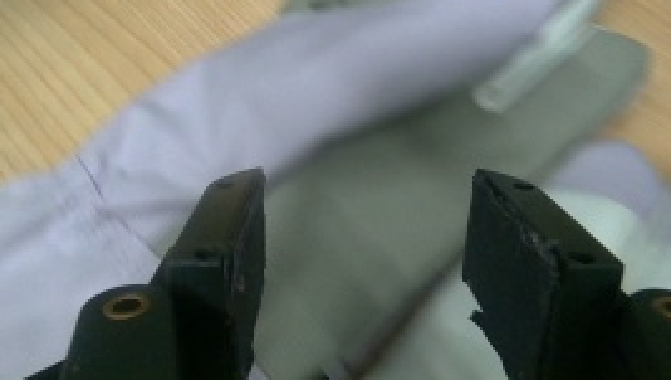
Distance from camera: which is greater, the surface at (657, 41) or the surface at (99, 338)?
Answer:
The surface at (657, 41)
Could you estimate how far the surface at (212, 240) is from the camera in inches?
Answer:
3.1 inches
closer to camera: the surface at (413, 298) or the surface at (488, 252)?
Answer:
The surface at (488, 252)
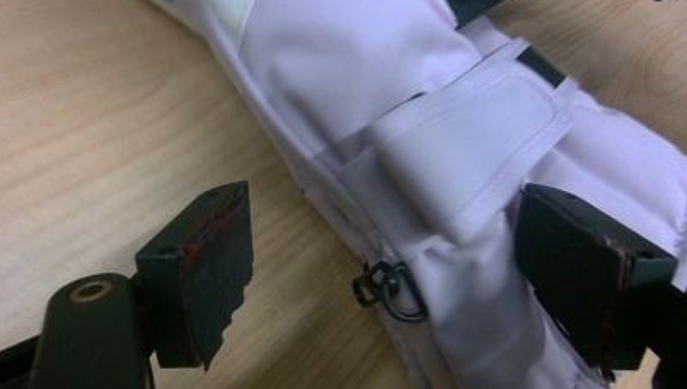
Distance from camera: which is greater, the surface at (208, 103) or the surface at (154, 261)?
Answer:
The surface at (208, 103)
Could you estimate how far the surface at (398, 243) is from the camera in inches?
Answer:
3.6 inches
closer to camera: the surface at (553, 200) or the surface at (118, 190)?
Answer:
The surface at (553, 200)
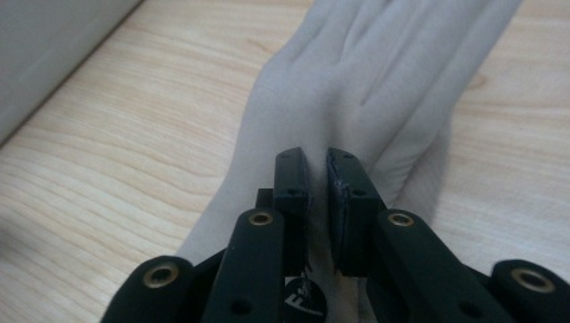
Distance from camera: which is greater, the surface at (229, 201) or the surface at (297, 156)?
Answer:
The surface at (229, 201)
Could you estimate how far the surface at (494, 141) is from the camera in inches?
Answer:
5.1 inches
